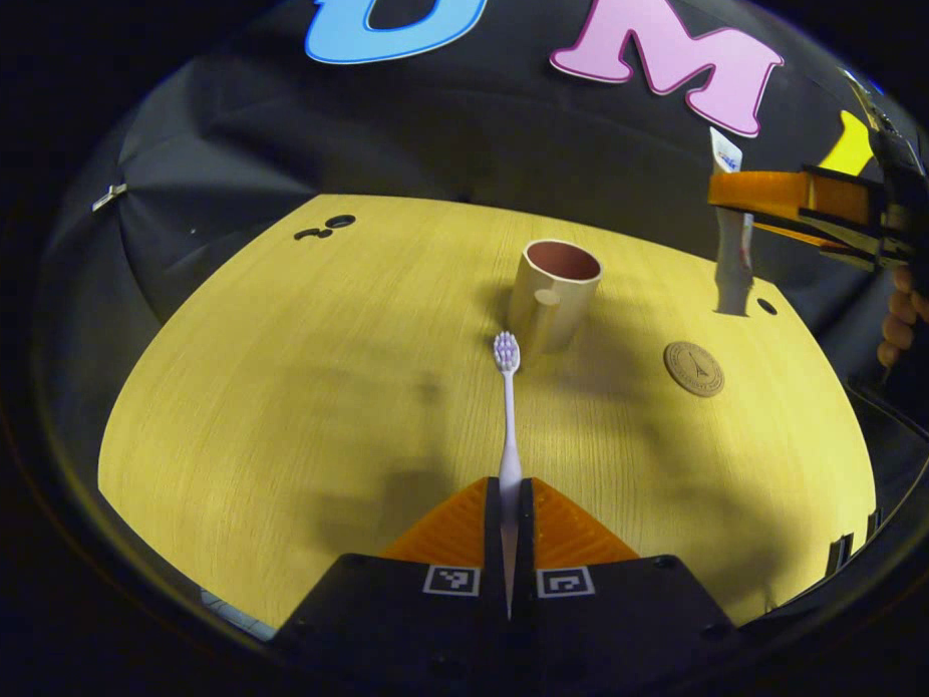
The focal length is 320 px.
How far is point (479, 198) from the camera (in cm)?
53.0
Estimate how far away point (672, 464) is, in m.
0.256
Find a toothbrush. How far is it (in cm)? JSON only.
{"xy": [503, 344], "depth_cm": 17.3}
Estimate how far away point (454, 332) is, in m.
0.327
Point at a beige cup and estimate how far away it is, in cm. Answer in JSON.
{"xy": [552, 287], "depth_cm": 26.1}
